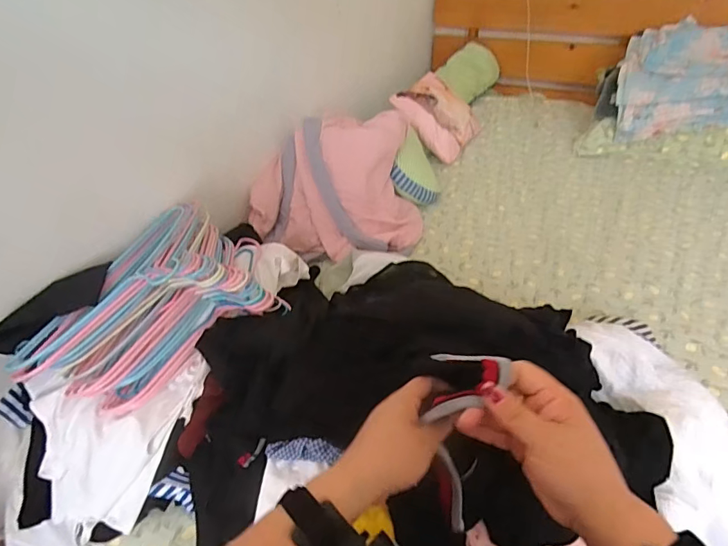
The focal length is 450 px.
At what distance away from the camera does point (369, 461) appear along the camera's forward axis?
360 millimetres

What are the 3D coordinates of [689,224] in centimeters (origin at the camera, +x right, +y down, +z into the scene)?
(87.5, -13.0, 121.8)

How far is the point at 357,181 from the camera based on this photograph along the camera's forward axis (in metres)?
1.24

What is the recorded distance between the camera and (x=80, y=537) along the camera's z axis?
77.7cm

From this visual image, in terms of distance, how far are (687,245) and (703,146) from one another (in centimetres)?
42.9

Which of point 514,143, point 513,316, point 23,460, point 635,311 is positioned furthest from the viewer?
point 514,143

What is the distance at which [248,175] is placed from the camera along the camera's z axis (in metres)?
1.25

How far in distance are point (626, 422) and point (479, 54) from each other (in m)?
1.59

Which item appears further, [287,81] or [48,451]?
[287,81]

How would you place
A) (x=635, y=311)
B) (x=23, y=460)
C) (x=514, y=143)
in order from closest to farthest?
(x=23, y=460), (x=635, y=311), (x=514, y=143)

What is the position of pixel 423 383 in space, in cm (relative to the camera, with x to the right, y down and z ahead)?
(5.5, 10.1, 41.4)

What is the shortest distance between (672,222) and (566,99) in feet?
2.64

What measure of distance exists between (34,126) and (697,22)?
6.367ft

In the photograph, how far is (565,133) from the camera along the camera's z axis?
162.0 centimetres

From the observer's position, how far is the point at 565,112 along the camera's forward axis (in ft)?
5.99

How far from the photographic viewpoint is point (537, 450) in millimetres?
321

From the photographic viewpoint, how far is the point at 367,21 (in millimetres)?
1458

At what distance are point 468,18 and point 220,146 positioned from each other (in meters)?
1.30

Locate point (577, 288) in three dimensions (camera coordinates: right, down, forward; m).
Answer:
(0.513, 0.036, 1.089)

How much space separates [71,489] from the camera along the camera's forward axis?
773 mm

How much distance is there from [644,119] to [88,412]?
164.0 centimetres

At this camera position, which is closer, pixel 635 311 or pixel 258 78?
pixel 635 311

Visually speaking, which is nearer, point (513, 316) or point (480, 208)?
point (513, 316)
